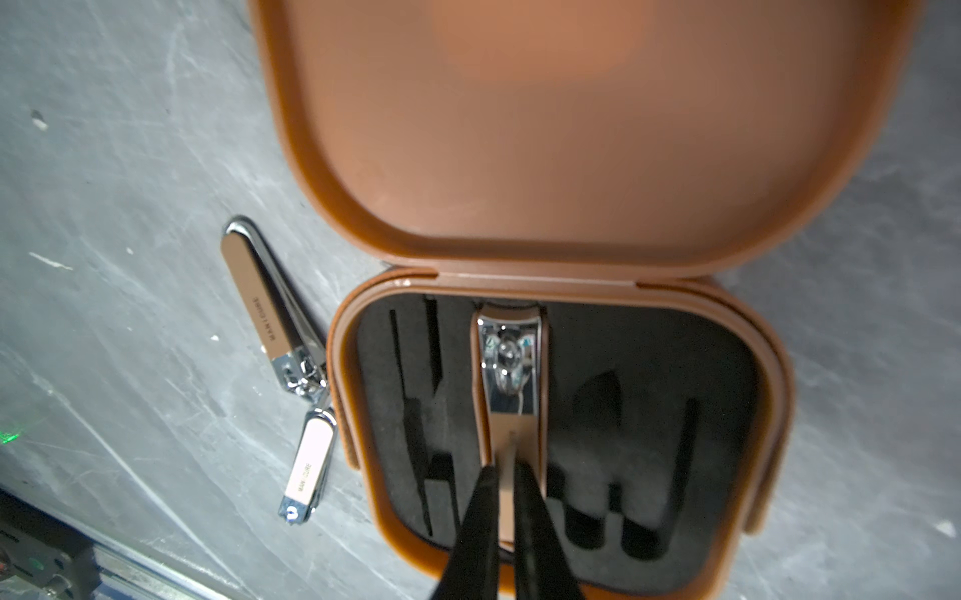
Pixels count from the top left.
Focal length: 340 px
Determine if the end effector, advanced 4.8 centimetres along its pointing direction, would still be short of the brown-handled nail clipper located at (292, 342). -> no
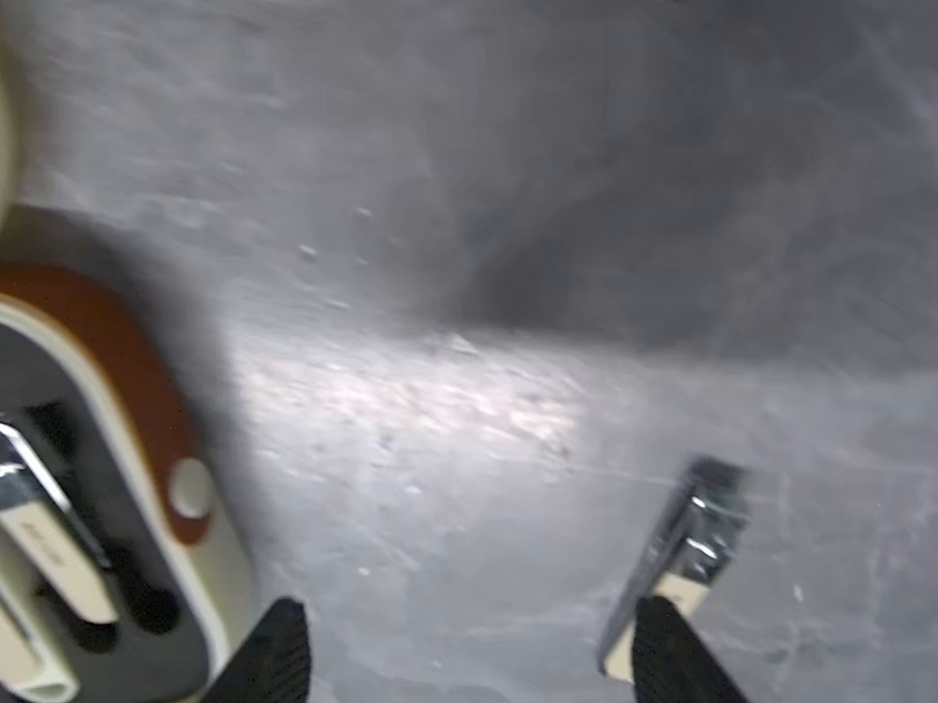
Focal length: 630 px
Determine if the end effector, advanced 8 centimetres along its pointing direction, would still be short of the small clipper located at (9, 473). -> no
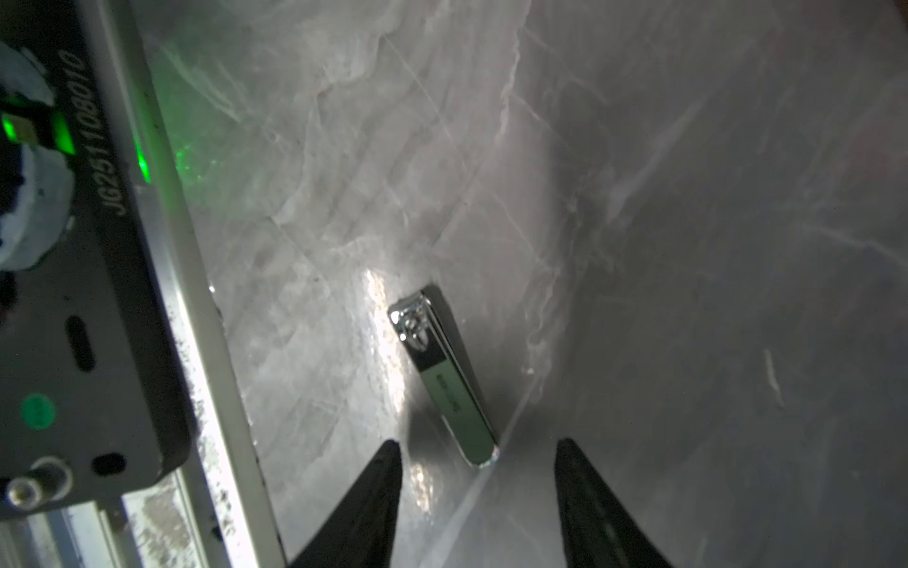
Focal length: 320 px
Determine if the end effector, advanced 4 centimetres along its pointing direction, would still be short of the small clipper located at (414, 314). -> no
